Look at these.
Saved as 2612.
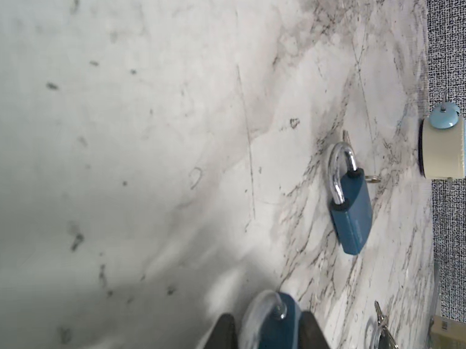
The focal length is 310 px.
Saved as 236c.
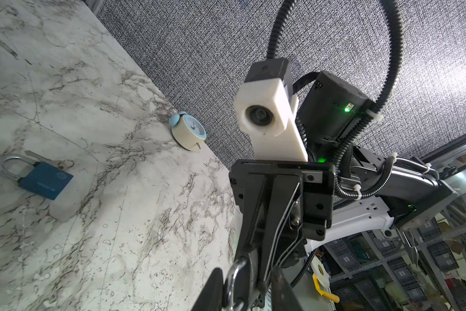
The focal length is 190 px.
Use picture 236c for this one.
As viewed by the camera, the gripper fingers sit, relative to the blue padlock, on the right.
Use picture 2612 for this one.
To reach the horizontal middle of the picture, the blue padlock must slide left.
